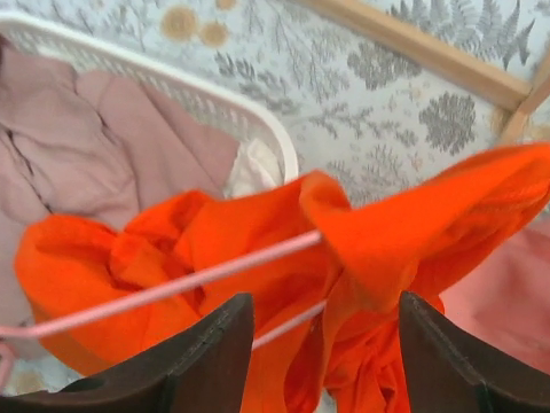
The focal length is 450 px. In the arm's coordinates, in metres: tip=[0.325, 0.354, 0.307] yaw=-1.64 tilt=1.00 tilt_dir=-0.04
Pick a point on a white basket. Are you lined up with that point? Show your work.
White basket: pixel (218, 108)
Where the gripper would land, going straight down: (335, 303)
Gap right in the image: about -0.110 m
Gap up in the image: about 0.170 m
Image right, in the arm's axes = (cos(yaw), sin(yaw)) = (cos(-1.64), sin(-1.64)) = (-0.069, -0.998)
Image up, in the arm's axes = (-sin(yaw), cos(yaw)) = (0.998, -0.069)
Move = gap right * image right + gap up * image up = -0.110 * (-0.069, -0.998) + 0.170 * (0.998, -0.069) = (0.177, 0.098) m
Goal = tip + move = (0.325, 0.354) + (0.177, 0.098) = (0.502, 0.452) m
Length of the move = sqrt(0.177^2 + 0.098^2) = 0.202 m
Lined up (within 0.02 m)? 0.202 >= 0.02, so no
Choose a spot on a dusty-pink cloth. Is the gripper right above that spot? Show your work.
Dusty-pink cloth: pixel (95, 146)
Where the gripper would land, going straight down: (335, 303)
Gap right in the image: about -0.204 m
Gap up in the image: about 0.129 m
Image right, in the arm's axes = (cos(yaw), sin(yaw)) = (cos(-1.64), sin(-1.64)) = (-0.069, -0.998)
Image up, in the arm's axes = (-sin(yaw), cos(yaw)) = (0.998, -0.069)
Move = gap right * image right + gap up * image up = -0.204 * (-0.069, -0.998) + 0.129 * (0.998, -0.069) = (0.143, 0.195) m
Goal = tip + move = (0.325, 0.354) + (0.143, 0.195) = (0.468, 0.549) m
Length of the move = sqrt(0.143^2 + 0.195^2) = 0.242 m
Lined up (within 0.02 m)? 0.242 >= 0.02, so no
